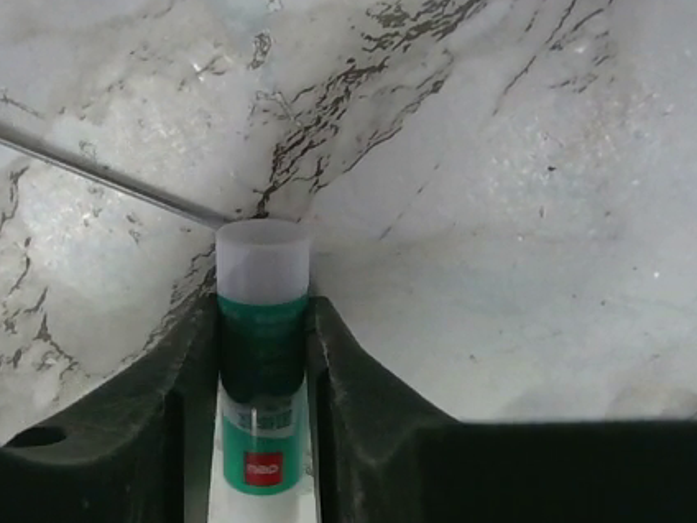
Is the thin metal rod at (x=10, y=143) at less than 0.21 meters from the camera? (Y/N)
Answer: Y.
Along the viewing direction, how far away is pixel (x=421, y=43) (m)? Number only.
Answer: 0.134
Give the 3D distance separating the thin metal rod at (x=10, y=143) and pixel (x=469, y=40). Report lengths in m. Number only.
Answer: 0.104
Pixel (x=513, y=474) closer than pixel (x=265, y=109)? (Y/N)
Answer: Y.
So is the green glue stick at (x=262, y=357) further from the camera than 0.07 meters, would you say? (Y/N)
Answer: Y.
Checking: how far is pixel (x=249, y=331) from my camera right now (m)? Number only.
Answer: 0.135
